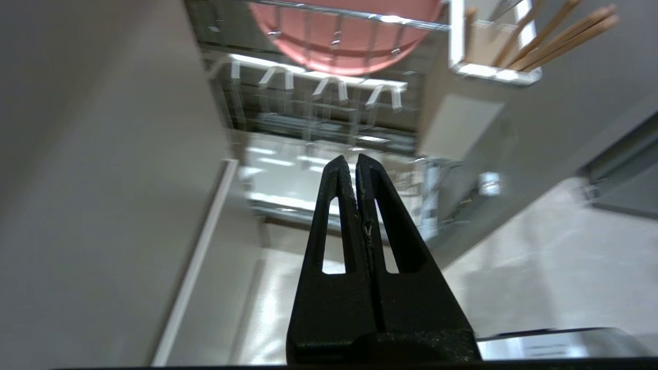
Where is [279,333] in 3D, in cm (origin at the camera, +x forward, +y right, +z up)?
(76.1, -10.8, -32.2)

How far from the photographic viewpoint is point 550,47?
0.28 m

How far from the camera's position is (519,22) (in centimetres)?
32.9

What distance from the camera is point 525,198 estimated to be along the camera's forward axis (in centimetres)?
38.1

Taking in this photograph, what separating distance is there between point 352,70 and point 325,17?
68 millimetres

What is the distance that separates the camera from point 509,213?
41.6 centimetres

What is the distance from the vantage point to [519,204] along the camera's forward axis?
1.287ft

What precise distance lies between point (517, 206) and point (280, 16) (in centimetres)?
33.8

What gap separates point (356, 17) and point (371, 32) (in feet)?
0.09

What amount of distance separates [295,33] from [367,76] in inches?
3.87

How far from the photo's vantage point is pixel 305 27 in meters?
0.39

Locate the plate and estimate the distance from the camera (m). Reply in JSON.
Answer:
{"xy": [351, 48], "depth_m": 0.402}

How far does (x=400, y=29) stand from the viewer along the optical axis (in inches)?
14.56

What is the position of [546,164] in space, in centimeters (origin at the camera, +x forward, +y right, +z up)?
(34.3, 21.1, 2.0)

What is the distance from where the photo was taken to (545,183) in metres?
0.35
